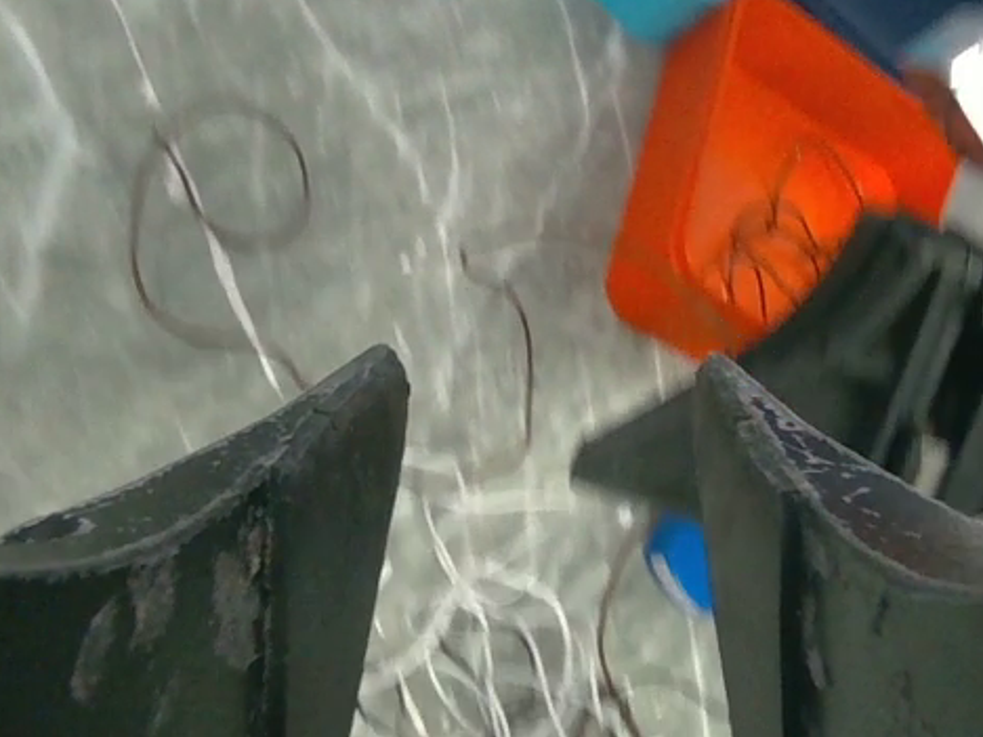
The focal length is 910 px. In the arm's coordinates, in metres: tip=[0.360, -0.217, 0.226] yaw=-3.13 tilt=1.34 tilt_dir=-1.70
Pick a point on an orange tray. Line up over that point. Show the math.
Orange tray: at (792, 143)
Where the gripper would land: (247, 515)
Error right in the picture: about 0.271 m
Error up in the picture: about 0.233 m
Picture right, in the arm's axes = (cos(yaw), sin(yaw)) = (cos(-3.13), sin(-3.13)) = (-1.000, -0.012)
Picture up, in the arm's axes = (-sin(yaw), cos(yaw)) = (0.012, -1.000)
Move = error right * picture right + error up * picture up = 0.271 * (-1.000, -0.012) + 0.233 * (0.012, -1.000) = (-0.268, -0.236) m
New position = tip + move = (0.360, -0.217) + (-0.268, -0.236) = (0.092, -0.453) m
Distance to move = sqrt((-0.268)^2 + (-0.236)^2) = 0.357 m
Lined up to begin with (within 0.02 m)? 0.357 >= 0.02, so no
